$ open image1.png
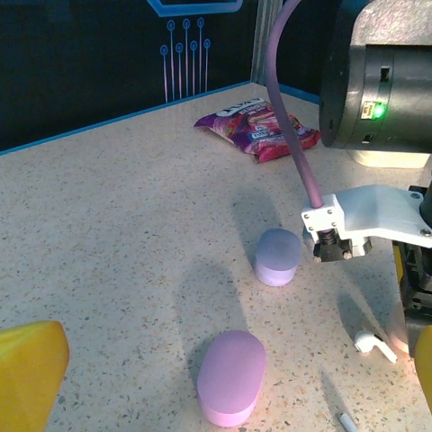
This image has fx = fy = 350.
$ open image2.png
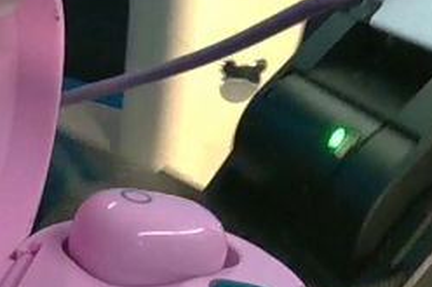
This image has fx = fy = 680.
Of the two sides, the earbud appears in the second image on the left.
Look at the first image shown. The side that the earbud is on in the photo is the right.
